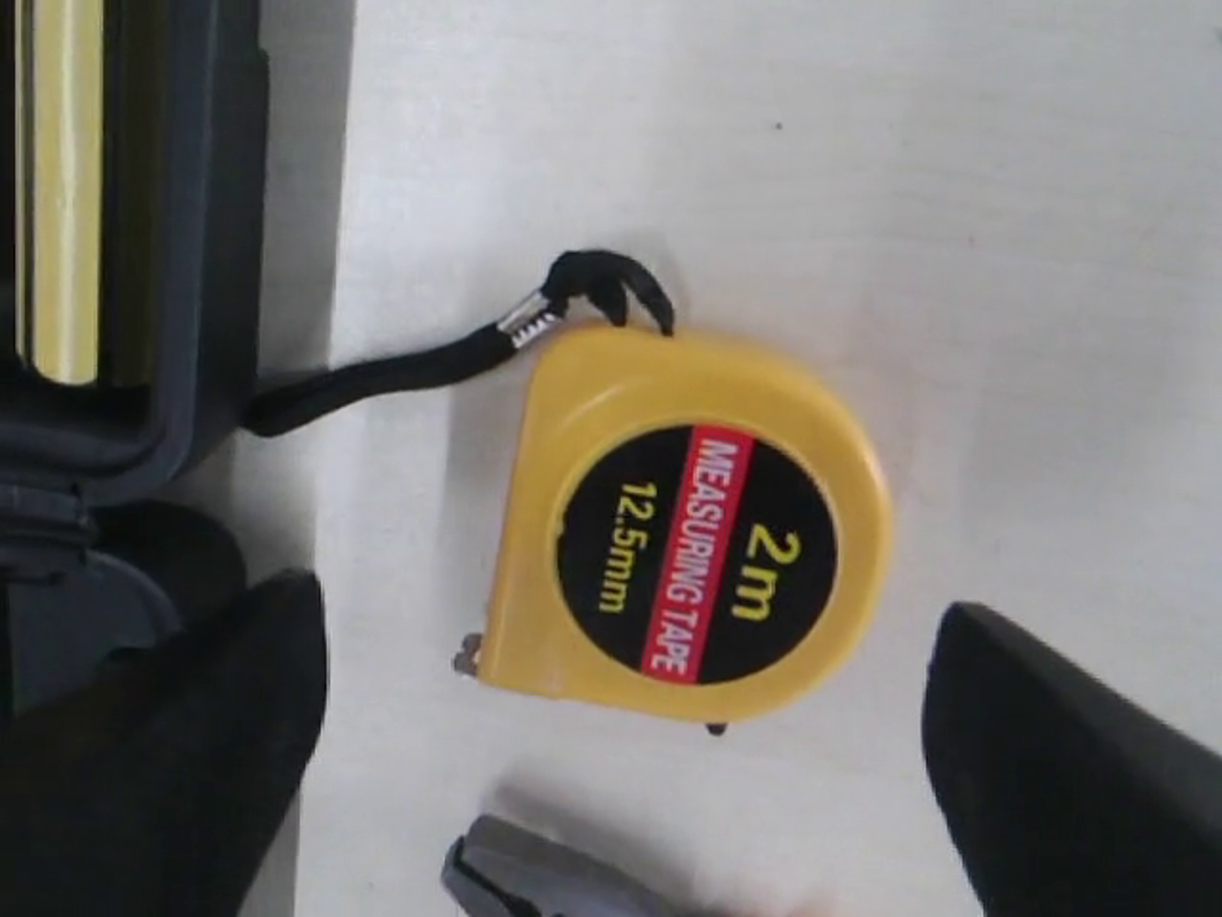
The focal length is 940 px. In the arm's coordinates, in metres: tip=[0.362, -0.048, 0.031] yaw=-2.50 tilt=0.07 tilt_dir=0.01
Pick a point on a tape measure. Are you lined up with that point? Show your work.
Tape measure: pixel (695, 528)
Where the gripper would land: (625, 608)
Offset right in the picture ≈ 0.010 m
Offset up in the picture ≈ 0.013 m
Picture right, in the arm's axes = (cos(yaw), sin(yaw)) = (cos(-2.50), sin(-2.50)) = (-0.801, -0.598)
Picture up, in the arm's axes = (-sin(yaw), cos(yaw)) = (0.598, -0.801)
Move = offset right × picture right + offset up × picture up = 0.010 × (-0.801, -0.598) + 0.013 × (0.598, -0.801) = (0.000, -0.016) m
New position = tip + move = (0.362, -0.048) + (0.000, -0.016) = (0.362, -0.064) m
Length of the move = √(0.000² + (-0.016)²) = 0.016 m
Lined up (within 0.02 m)? 0.016 < 0.02, so yes
